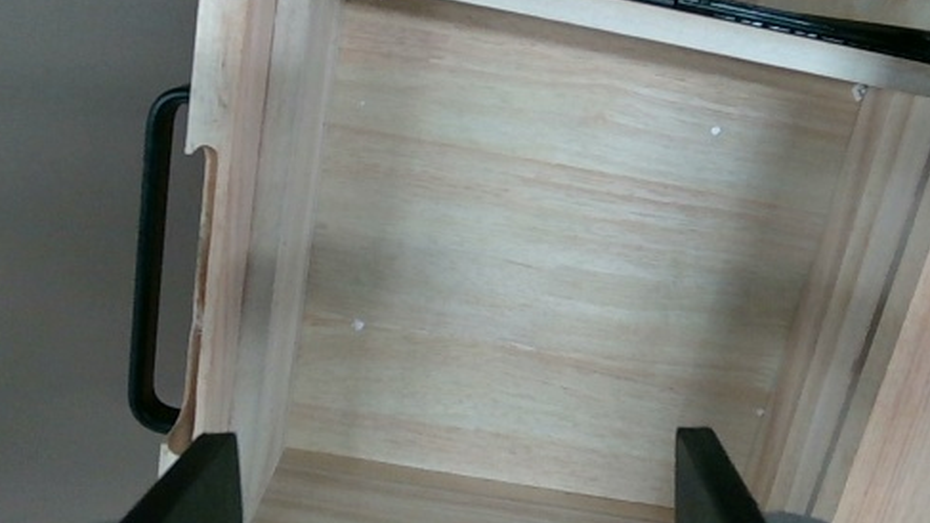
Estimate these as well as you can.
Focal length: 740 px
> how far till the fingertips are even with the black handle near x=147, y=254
Roughly 16.3 centimeters.
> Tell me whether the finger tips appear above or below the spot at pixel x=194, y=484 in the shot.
Above.
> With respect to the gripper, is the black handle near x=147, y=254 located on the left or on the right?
Left.
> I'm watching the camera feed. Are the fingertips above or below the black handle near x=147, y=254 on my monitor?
Below.
